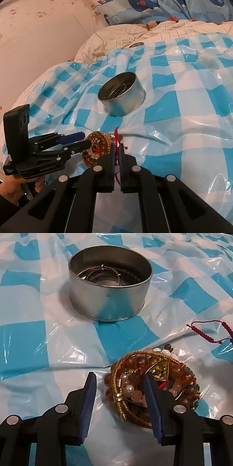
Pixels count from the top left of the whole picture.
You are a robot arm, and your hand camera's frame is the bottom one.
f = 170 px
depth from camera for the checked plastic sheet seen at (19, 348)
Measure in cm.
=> That's 13.7 centimeters.
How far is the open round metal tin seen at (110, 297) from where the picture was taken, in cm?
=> The open round metal tin seen at (110, 297) sits about 16.2 centimeters away.
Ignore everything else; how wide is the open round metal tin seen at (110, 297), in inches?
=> That'd be about 3.4 inches.
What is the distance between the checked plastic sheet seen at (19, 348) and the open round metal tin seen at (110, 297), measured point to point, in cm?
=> I'd say 10.1 centimeters.
